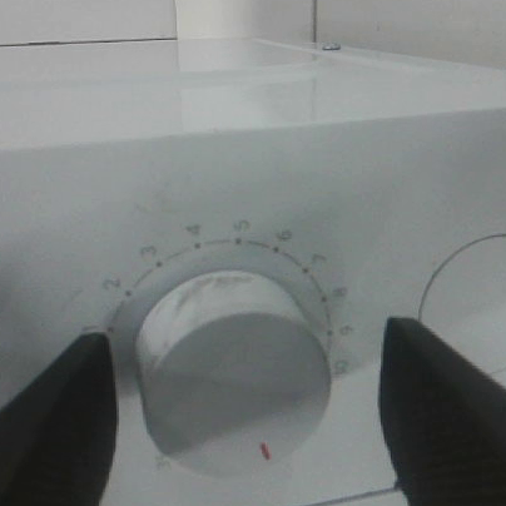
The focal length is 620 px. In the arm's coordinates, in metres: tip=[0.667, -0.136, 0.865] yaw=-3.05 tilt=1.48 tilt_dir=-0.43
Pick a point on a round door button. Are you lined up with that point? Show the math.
Round door button: at (487, 302)
Spot straight below the gripper: (233, 371)
Offset right in the image ≈ -0.012 m (measured parallel to the ground, though from here the point appears right of the landing spot)
Offset up in the image ≈ 0.013 m
Image right, in the arm's axes = (cos(yaw), sin(yaw)) = (cos(-3.05), sin(-3.05)) = (-0.996, -0.091)
Image up, in the arm's axes = (-sin(yaw), cos(yaw)) = (0.091, -0.996)
Move = offset right · image right + offset up · image up = -0.012 · (-0.996, -0.091) + 0.013 · (0.091, -0.996) = (0.013, -0.012) m
Goal = tip + move = (0.667, -0.136) + (0.013, -0.012) = (0.680, -0.148) m
Distance to move = √(0.013² + (-0.012)²) = 0.018 m
Lined up (within 0.02 m)? 0.018 < 0.02, so yes
